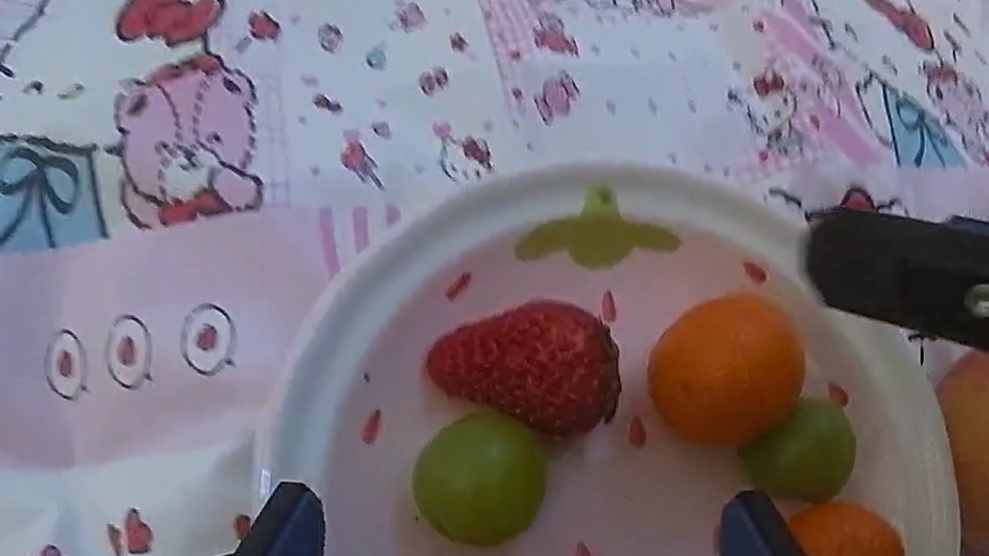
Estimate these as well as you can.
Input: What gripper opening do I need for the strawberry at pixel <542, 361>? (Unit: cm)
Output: Around 3.1 centimetres across.
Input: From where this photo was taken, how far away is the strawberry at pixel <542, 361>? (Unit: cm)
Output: It's about 15.9 centimetres away.
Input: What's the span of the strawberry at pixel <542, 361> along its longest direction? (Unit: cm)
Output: Around 4.5 centimetres, longest side.
